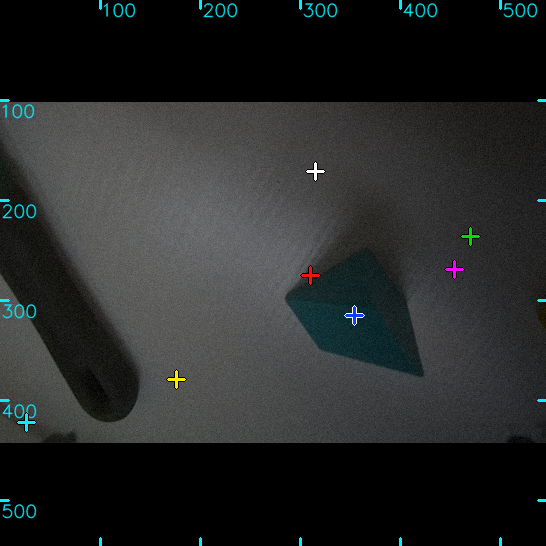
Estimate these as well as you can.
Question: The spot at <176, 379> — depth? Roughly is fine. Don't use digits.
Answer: Twenty-one centimetres.

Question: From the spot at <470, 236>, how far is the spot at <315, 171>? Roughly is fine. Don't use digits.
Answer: Six centimetres.

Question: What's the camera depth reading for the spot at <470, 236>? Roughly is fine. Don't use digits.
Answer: Fifteen centimetres.

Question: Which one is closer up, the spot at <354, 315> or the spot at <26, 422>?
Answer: The spot at <354, 315>.

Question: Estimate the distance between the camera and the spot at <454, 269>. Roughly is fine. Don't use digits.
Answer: Sixteen centimetres.

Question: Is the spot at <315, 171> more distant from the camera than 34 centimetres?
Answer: Nope.

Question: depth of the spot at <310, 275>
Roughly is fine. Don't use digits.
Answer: Seventeen centimetres.

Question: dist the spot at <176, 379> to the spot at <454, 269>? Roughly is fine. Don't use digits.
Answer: Thirteen centimetres.

